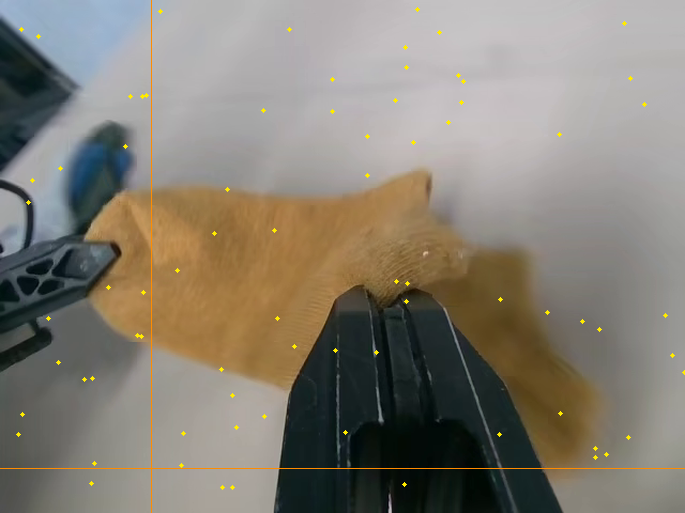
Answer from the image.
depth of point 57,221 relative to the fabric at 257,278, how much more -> 8.1 inches
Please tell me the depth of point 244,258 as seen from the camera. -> 6.4 inches
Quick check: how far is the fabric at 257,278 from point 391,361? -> 3.9 inches
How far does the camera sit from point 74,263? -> 6.8 inches
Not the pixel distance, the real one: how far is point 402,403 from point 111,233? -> 6.2 inches
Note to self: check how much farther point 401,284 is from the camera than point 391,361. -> 0.8 inches
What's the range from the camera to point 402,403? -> 2.4 inches
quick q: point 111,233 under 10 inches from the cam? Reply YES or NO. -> YES
